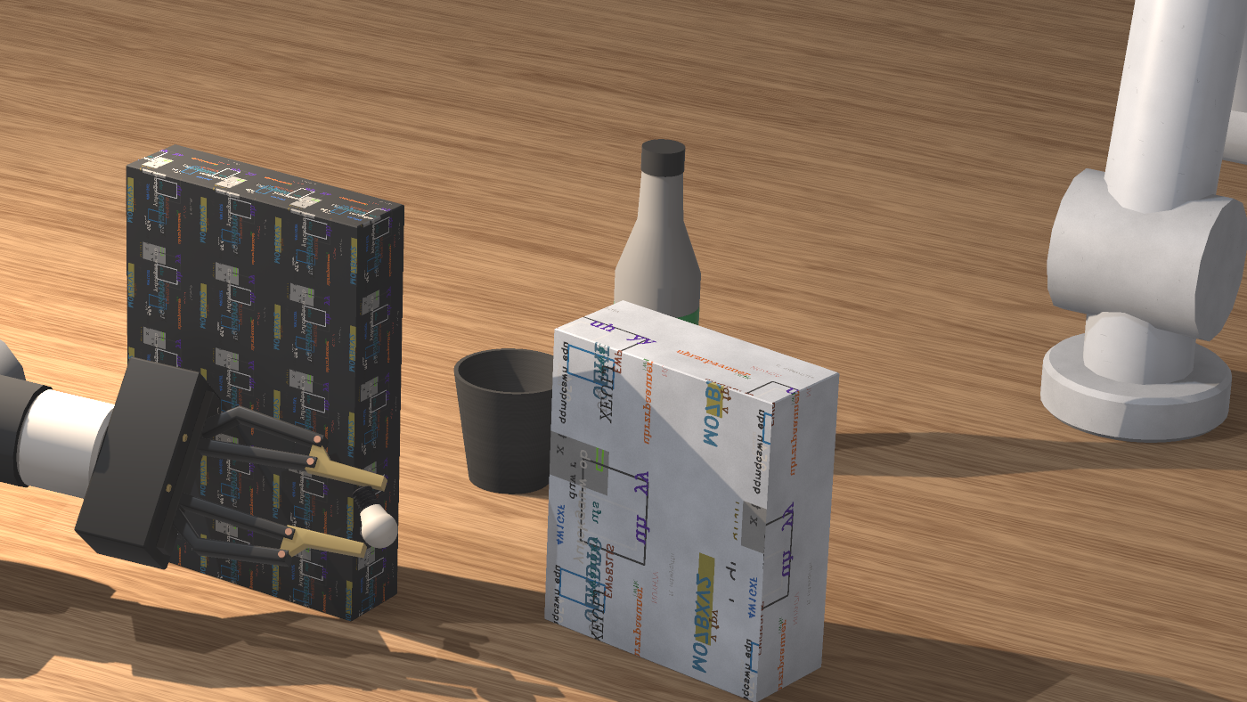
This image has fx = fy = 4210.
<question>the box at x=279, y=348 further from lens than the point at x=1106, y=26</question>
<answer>No.</answer>
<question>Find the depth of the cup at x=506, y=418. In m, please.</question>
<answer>2.88 m.</answer>
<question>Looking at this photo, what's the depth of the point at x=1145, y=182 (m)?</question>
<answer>3.01 m.</answer>
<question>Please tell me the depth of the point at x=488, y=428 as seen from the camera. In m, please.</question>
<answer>2.89 m.</answer>
